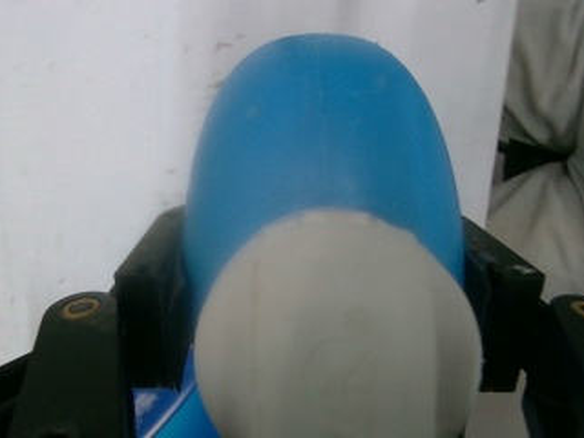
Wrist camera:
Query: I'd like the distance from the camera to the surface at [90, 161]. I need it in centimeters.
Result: The distance between the lens and the surface at [90, 161] is 38.0 centimeters.
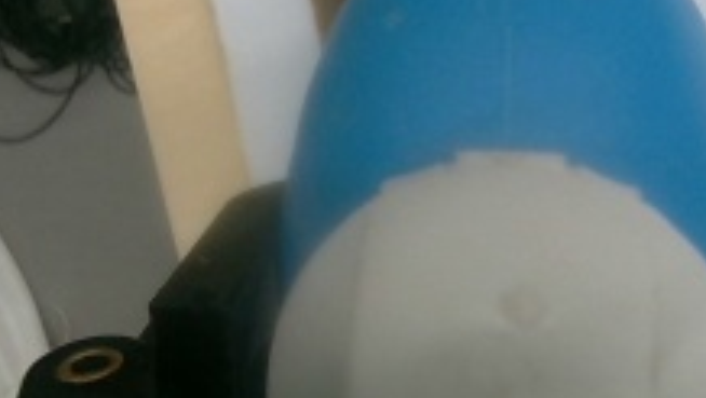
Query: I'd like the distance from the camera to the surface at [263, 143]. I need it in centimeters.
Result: The distance between the lens and the surface at [263, 143] is 51.4 centimeters.
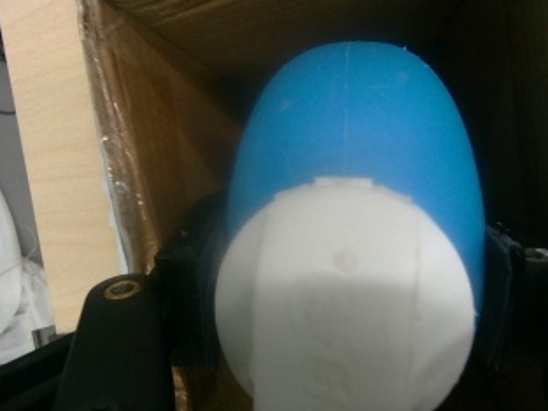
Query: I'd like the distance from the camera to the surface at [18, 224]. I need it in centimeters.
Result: The distance between the lens and the surface at [18, 224] is 105.4 centimeters.
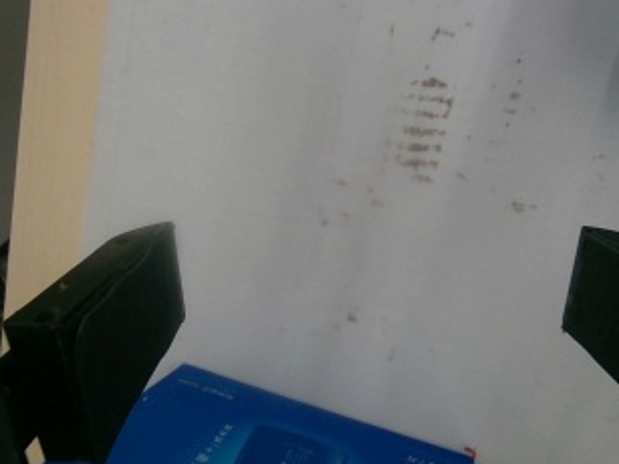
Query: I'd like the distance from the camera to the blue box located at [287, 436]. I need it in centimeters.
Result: The distance between the lens and the blue box located at [287, 436] is 30.6 centimeters.
